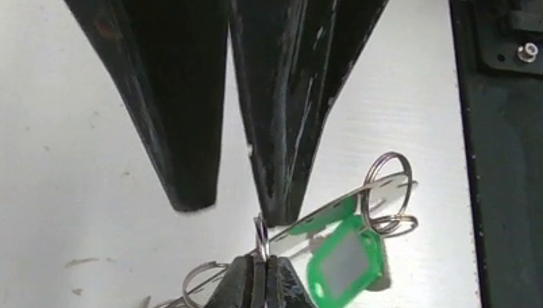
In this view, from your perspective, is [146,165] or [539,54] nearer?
[146,165]

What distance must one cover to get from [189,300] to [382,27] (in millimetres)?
233

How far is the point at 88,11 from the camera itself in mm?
118

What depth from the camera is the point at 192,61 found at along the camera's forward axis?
0.453 ft

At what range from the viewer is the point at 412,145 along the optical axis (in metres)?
0.38

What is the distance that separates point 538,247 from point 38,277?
0.982ft

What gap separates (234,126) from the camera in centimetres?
36.9

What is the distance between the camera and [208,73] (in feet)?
0.47

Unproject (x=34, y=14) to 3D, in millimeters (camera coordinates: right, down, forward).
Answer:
(-149, -87, 374)

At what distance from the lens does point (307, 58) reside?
12.8 cm

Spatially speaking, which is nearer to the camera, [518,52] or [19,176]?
[19,176]

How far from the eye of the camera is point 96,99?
357 millimetres

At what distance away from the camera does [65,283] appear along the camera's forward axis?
0.31 meters

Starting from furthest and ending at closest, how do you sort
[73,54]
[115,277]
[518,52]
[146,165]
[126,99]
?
[518,52], [73,54], [146,165], [115,277], [126,99]

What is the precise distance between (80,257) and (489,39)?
0.31m

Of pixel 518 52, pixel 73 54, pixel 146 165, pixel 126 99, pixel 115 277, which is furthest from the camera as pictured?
pixel 518 52

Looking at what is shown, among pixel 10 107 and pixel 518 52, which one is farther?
pixel 518 52

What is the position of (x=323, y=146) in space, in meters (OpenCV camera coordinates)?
(0.032, -0.004, 0.370)

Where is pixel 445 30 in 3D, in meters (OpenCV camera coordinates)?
(0.124, -0.087, 0.425)

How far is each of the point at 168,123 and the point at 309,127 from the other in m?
0.03

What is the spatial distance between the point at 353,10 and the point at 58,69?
26.7cm

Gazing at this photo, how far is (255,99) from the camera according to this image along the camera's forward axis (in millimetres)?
116

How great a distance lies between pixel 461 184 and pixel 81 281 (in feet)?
0.78
